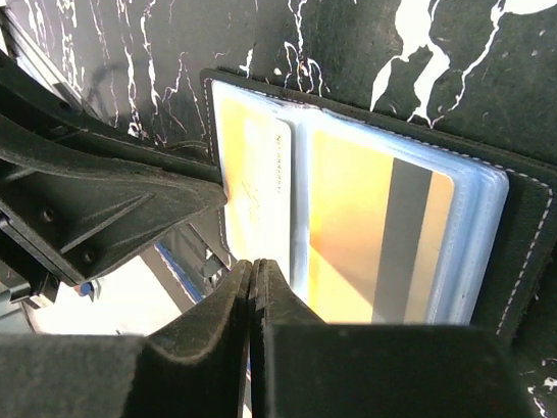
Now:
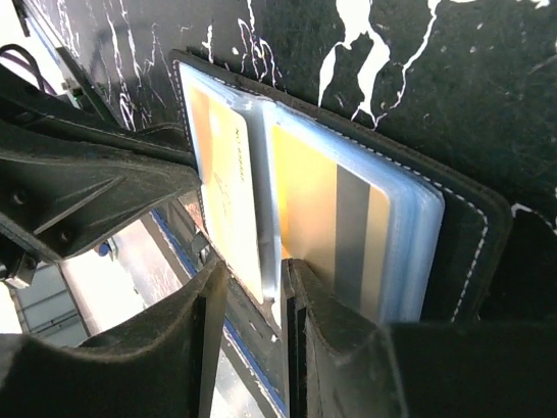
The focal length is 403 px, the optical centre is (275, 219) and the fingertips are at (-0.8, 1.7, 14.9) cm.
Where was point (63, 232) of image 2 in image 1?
[87, 253]
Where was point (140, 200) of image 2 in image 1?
[166, 219]
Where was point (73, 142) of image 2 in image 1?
[106, 158]
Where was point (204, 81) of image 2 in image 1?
[242, 94]
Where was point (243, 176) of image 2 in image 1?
[280, 179]
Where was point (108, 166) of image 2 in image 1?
[140, 181]
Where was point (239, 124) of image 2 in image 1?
[281, 130]
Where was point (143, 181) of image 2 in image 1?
[171, 198]
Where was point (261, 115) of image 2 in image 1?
[305, 122]
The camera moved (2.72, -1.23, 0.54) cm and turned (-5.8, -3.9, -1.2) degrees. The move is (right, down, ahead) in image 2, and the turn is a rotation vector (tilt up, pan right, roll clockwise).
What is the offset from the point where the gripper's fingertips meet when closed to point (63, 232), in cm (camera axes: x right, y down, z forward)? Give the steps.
Same point in image 1: (87, 253)
Lens distortion: small
Corrected for the turn = (87, 253) rotated by (5.8, 3.9, 1.2) degrees = (120, 208)
Disparity in x = 120 − 63 = 57 px
Pixels from centre = 120 − 275 = -155 px
Depth = (focal length × move right − pixels from centre × move ahead) ÷ disparity = (403 × 2.72 − (-155) × 0.54) ÷ 57 = (1096.16 − (-83.7)) ÷ 57 = 1179.86 ÷ 57 = 20.7 cm
Right of the camera = (x − centre x) × depth ÷ focal length = (63 − 275) × 20.7 ÷ 403 = -10.9 cm
Down from the camera = (y − centre y) × depth ÷ focal length = (232 − 219) × 20.7 ÷ 403 = 0.7 cm
From the fingertips = (right, down, depth) − fingertips = (-10.9, 0.7, 20.7) − (-0.8, 1.7, 14.9) = (-10.1, -1.0, 5.8) cm
If I closed now, would that point be between the fingertips? no
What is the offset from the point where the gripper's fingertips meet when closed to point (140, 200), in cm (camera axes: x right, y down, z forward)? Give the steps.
Same point in image 1: (166, 219)
Lens distortion: small
Corrected for the turn = (166, 219) rotated by (5.8, 3.9, 1.2) degrees = (195, 176)
Disparity in x = 195 − 140 = 55 px
Pixels from centre = 195 − 275 = -80 px
Depth = (focal length × move right − pixels from centre × move ahead) ÷ disparity = (403 × 2.72 − (-80) × 0.54) ÷ 55 = (1096.16 − (-43.2)) ÷ 55 = 1139.36 ÷ 55 = 20.7 cm
Right of the camera = (x − centre x) × depth ÷ focal length = (140 − 275) × 20.7 ÷ 403 = -6.9 cm
Down from the camera = (y − centre y) × depth ÷ focal length = (200 − 219) × 20.7 ÷ 403 = -1.0 cm
From the fingertips = (right, down, depth) − fingertips = (-6.9, -1.0, 20.7) − (-0.8, 1.7, 14.9) = (-6.1, -2.7, 5.8) cm
If I closed now, would that point be between the fingertips? no
